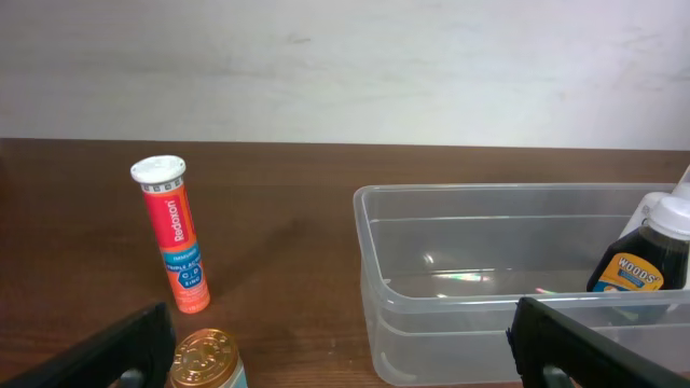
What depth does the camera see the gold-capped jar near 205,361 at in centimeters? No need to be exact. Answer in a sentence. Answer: The z-distance from the camera to the gold-capped jar near 205,361 is 21 centimeters.
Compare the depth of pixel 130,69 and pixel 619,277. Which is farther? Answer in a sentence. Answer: As for pixel 130,69 and pixel 619,277, the farther away is pixel 130,69.
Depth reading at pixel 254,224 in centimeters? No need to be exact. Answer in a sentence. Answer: From where the picture was taken, pixel 254,224 is about 42 centimeters away.
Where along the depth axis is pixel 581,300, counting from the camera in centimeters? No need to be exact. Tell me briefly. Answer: The depth at pixel 581,300 is 21 centimeters.
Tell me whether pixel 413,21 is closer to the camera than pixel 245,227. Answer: nope
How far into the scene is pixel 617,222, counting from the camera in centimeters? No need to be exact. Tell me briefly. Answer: Along the camera's viewing axis, pixel 617,222 is 34 centimeters out.
